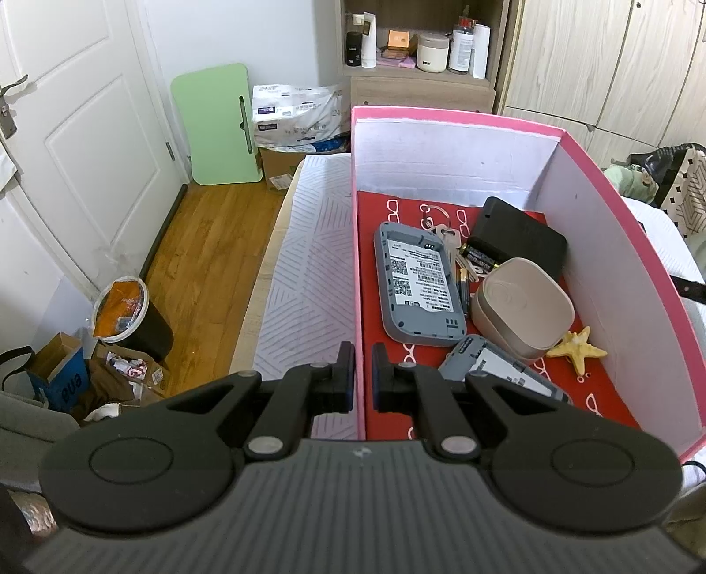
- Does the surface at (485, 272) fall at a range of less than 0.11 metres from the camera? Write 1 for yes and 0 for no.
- 0
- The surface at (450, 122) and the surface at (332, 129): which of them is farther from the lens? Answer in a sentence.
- It would be the surface at (332, 129).
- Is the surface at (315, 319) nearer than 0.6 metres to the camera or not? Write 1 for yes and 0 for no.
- 1
